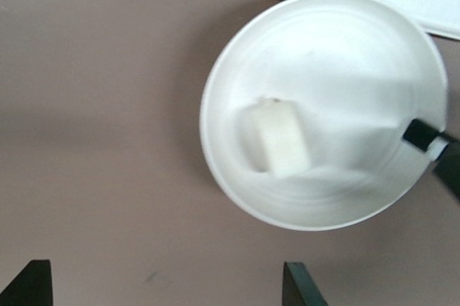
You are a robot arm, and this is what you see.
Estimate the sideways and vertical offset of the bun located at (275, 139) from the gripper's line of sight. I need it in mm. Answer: right by 89 mm; up by 41 mm
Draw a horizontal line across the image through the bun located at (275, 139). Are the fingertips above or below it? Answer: below
